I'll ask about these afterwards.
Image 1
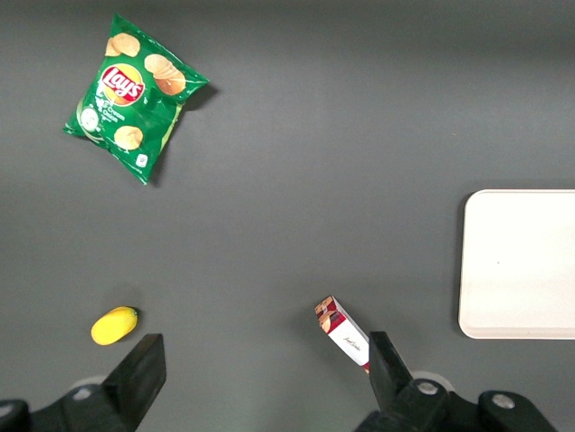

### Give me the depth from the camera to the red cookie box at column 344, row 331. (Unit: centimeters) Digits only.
56.0

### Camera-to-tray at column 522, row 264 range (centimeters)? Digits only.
61.0

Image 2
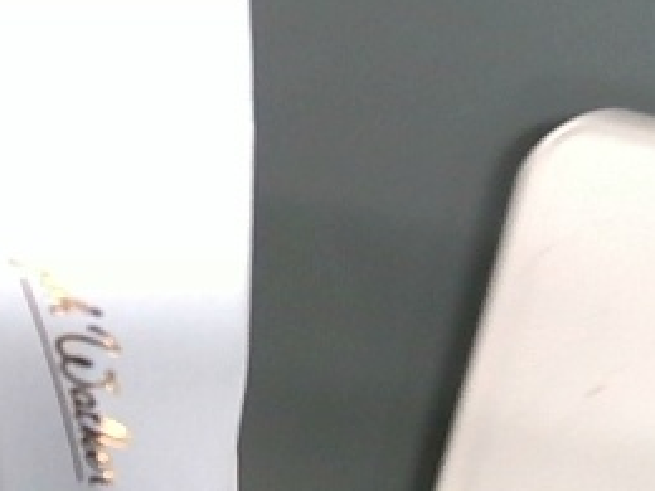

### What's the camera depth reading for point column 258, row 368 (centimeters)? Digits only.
43.1

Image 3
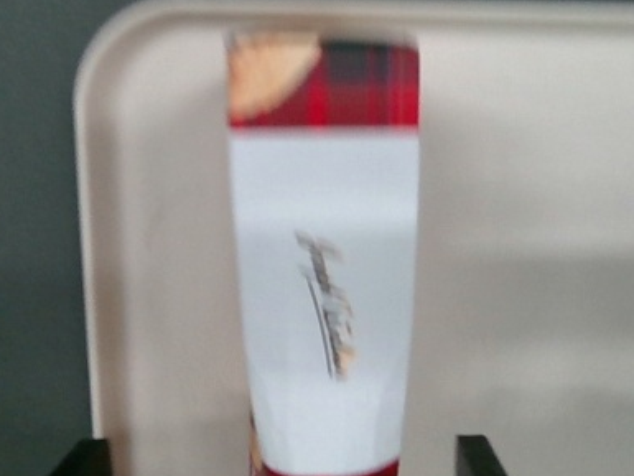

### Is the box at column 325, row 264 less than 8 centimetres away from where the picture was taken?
No.

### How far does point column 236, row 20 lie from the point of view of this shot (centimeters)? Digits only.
19.2

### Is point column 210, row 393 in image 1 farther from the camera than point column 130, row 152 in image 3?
Yes.

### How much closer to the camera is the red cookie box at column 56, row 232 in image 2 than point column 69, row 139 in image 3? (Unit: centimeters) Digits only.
10.0

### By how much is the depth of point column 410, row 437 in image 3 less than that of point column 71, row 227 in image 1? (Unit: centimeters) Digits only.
39.6

